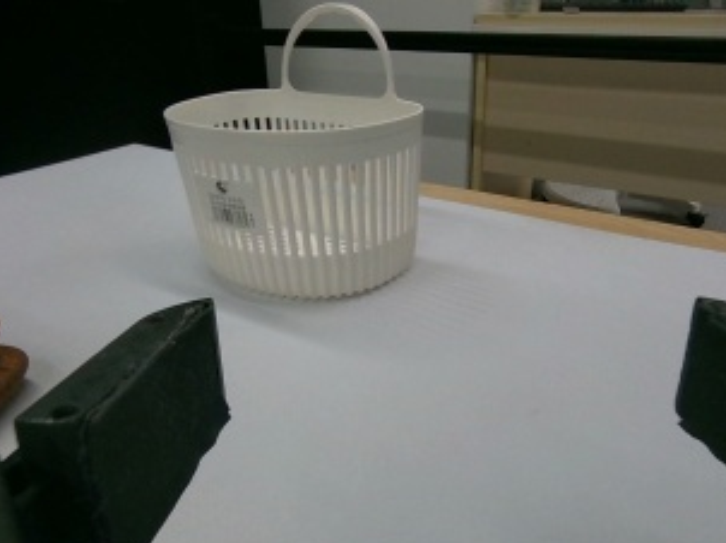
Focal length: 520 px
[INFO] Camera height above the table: 6.1 inches
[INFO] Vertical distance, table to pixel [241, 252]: 1.2 inches
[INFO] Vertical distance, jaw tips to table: 3.7 inches
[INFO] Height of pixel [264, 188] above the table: 2.8 inches
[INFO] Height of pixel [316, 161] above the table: 3.4 inches
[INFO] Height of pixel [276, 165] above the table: 3.3 inches
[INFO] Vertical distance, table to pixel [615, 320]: 0.0 inches
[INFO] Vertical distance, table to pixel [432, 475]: 0.0 inches
